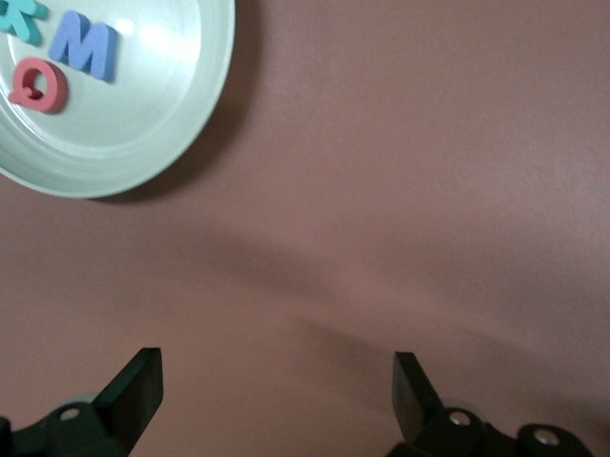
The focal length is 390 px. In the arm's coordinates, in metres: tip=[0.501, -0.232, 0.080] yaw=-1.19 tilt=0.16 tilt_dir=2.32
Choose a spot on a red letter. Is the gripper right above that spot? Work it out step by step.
Red letter: at (49, 101)
Spot straight below the gripper: (306, 300)
Offset right in the picture: about -0.158 m
Offset up in the picture: about 0.128 m
Picture right, in the arm's axes = (cos(yaw), sin(yaw)) = (cos(-1.19), sin(-1.19)) = (0.372, -0.928)
Picture up, in the arm's axes = (-sin(yaw), cos(yaw)) = (0.928, 0.372)
Move = offset right * picture right + offset up * picture up = -0.158 * (0.372, -0.928) + 0.128 * (0.928, 0.372) = (0.060, 0.194) m
Target = tip + move = (0.501, -0.232) + (0.060, 0.194) = (0.561, -0.038) m
Length of the move = sqrt(0.060^2 + 0.194^2) = 0.203 m
Lined up (within 0.02 m)? 0.203 >= 0.02, so no
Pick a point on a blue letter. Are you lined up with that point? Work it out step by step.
Blue letter: at (84, 46)
Spot straight below the gripper: (306, 300)
Offset right in the picture: about -0.129 m
Offset up in the picture: about 0.158 m
Picture right, in the arm's axes = (cos(yaw), sin(yaw)) = (cos(-1.19), sin(-1.19)) = (0.372, -0.928)
Picture up, in the arm's axes = (-sin(yaw), cos(yaw)) = (0.928, 0.372)
Move = offset right * picture right + offset up * picture up = -0.129 * (0.372, -0.928) + 0.158 * (0.928, 0.372) = (0.099, 0.178) m
Target = tip + move = (0.501, -0.232) + (0.099, 0.178) = (0.600, -0.054) m
Length of the move = sqrt(0.099^2 + 0.178^2) = 0.204 m
Lined up (within 0.02 m)? 0.204 >= 0.02, so no
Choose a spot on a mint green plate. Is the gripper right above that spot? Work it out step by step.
Mint green plate: at (123, 129)
Spot straight below the gripper: (306, 300)
Offset right in the picture: about -0.111 m
Offset up in the picture: about 0.109 m
Picture right, in the arm's axes = (cos(yaw), sin(yaw)) = (cos(-1.19), sin(-1.19)) = (0.372, -0.928)
Picture up, in the arm's axes = (-sin(yaw), cos(yaw)) = (0.928, 0.372)
Move = offset right * picture right + offset up * picture up = -0.111 * (0.372, -0.928) + 0.109 * (0.928, 0.372) = (0.060, 0.144) m
Target = tip + move = (0.501, -0.232) + (0.060, 0.144) = (0.561, -0.088) m
Length of the move = sqrt(0.060^2 + 0.144^2) = 0.156 m
Lined up (within 0.02 m)? 0.156 >= 0.02, so no
